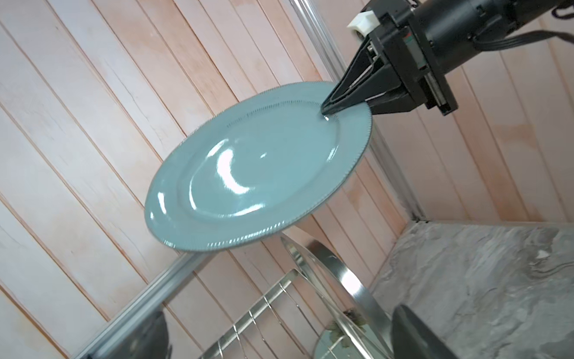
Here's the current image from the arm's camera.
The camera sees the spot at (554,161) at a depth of 59 centimeters.
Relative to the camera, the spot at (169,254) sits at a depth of 55 centimeters.
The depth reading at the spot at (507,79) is 56 centimeters.
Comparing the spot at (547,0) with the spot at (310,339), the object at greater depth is the spot at (310,339).
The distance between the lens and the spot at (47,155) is 46 centimeters.
